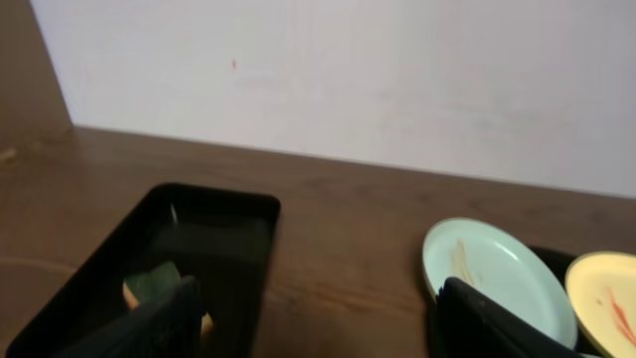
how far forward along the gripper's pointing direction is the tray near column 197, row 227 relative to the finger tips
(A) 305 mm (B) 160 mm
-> (A) 305 mm
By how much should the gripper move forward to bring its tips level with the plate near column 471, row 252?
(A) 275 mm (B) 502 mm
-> (A) 275 mm
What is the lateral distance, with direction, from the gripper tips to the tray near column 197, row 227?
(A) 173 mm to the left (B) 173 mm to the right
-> (A) 173 mm to the left
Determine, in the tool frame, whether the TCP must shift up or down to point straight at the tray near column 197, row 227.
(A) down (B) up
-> (A) down
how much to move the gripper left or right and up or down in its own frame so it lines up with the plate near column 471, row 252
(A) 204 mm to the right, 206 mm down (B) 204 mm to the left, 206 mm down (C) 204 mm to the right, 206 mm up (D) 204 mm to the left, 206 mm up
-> (A) 204 mm to the right, 206 mm down
